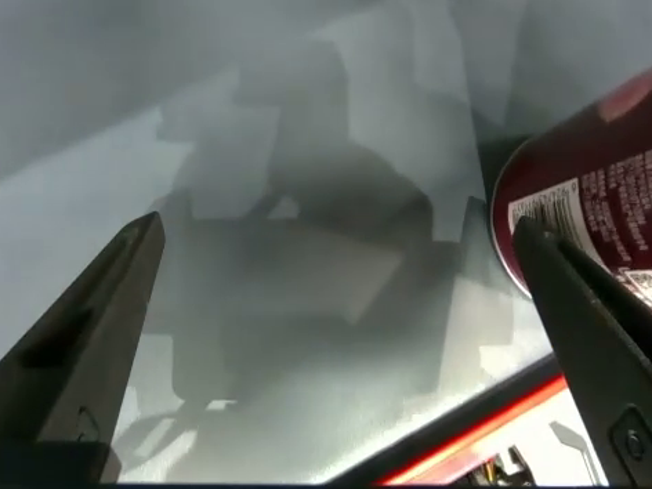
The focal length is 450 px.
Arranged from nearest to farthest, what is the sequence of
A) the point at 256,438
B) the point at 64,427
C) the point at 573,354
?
1. the point at 64,427
2. the point at 573,354
3. the point at 256,438

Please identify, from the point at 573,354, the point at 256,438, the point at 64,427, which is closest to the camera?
the point at 64,427

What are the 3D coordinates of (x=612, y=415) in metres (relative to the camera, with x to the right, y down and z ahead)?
(0.056, 0.033, 0.089)

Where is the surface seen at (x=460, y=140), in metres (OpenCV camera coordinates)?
(0.044, -0.034, 0.151)

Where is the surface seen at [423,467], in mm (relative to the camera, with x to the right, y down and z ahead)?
(30, 70, 139)

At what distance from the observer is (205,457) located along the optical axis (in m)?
0.133

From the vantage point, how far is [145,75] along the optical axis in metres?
0.147

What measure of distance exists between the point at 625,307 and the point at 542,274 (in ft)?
0.073

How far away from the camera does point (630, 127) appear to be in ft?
0.318

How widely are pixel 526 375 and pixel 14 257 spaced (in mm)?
167

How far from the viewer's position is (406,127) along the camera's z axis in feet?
0.493

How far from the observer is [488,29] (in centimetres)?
15.6

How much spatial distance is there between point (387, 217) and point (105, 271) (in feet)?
0.280

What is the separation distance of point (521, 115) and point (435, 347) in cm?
8.2

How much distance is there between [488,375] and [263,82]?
119mm

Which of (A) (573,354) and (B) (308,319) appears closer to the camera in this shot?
(A) (573,354)

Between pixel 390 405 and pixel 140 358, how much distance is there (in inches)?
3.10

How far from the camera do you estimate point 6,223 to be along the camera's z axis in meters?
0.138

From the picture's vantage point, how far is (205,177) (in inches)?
5.66

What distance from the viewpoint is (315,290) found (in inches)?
5.58

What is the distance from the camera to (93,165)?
14.2 cm

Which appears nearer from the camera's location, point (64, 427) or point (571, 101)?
point (64, 427)

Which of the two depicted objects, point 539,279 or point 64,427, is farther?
point 539,279
